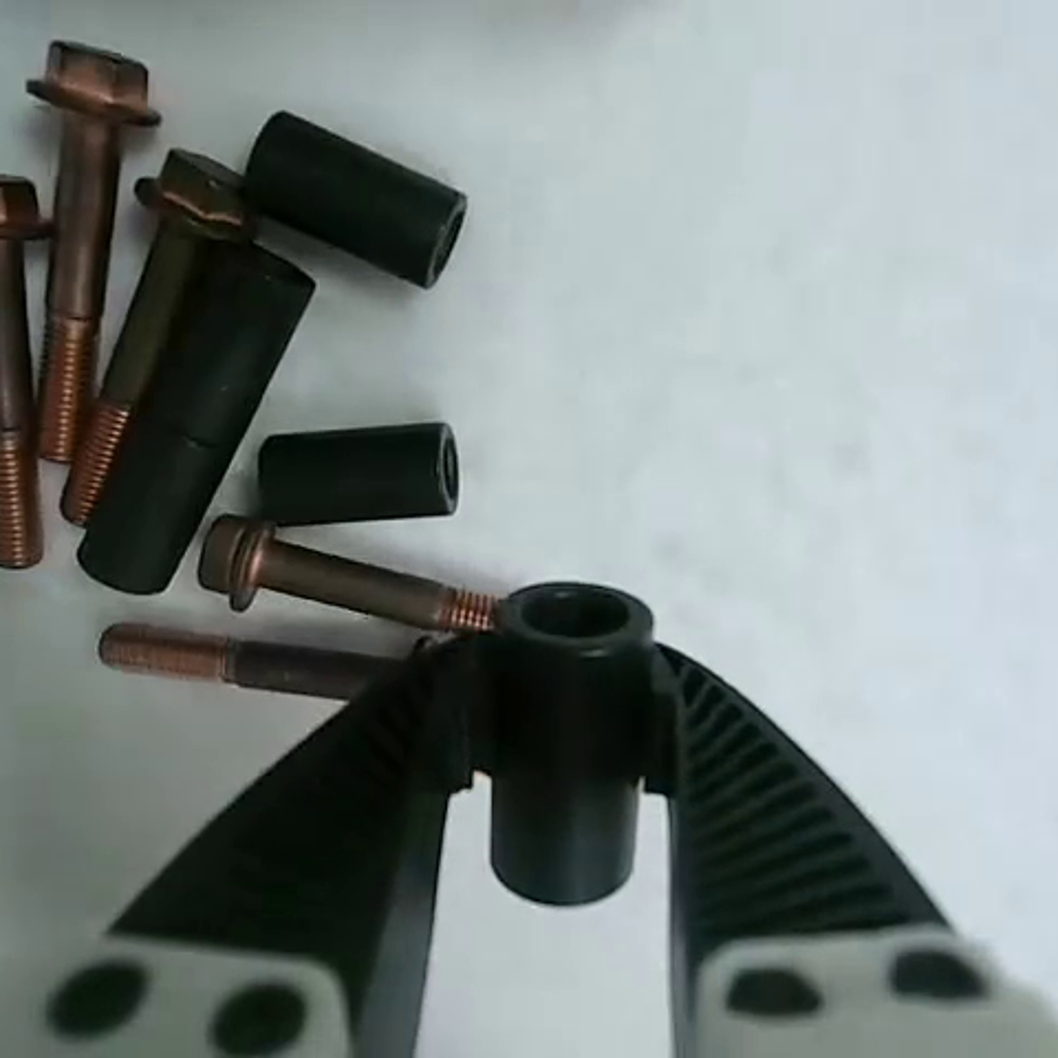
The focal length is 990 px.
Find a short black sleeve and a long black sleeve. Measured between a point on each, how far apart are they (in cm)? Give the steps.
Short black sleeve: pixel (565, 774), depth ≈ 12.2 cm
Long black sleeve: pixel (195, 417), depth ≈ 17.5 cm
Offset across the image ≈ 8.3 cm
Depth offset = 17.5 - 12.2 = 5.3 cm
Total distance = √(offset across the image² + depth offset²) = √(8.3² + 5.3²) = 9.8 cm
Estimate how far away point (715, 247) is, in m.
0.179
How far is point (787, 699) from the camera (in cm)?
20.6
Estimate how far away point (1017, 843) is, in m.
0.214
